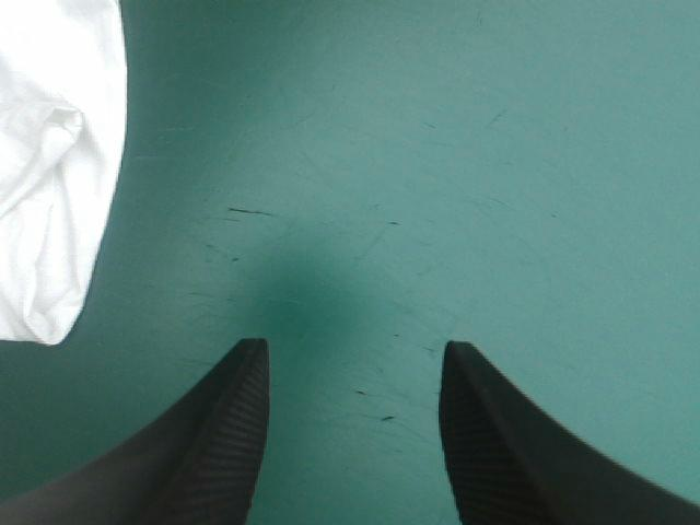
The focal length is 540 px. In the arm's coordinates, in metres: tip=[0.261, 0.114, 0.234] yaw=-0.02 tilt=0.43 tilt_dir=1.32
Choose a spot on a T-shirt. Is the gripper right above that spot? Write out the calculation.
T-shirt: at (50, 165)
Spot straight below the gripper: (318, 317)
Gap right in the image ≈ -0.122 m
Gap up in the image ≈ 0.069 m
Image right, in the arm's axes = (cos(yaw), sin(yaw)) = (cos(-0.02), sin(-0.02)) = (1.000, -0.020)
Image up, in the arm's axes = (-sin(yaw), cos(yaw)) = (0.020, 1.000)
Move = gap right × image right + gap up × image up = -0.122 × (1.000, -0.020) + 0.069 × (0.020, 1.000) = (-0.121, 0.071) m
Target = tip + move = (0.261, 0.114) + (-0.121, 0.071) = (0.140, 0.185) m
Length of the move = √((-0.121)² + 0.071²) = 0.140 m
Lined up (within 0.02 m)? 0.140 ≥ 0.02, so no
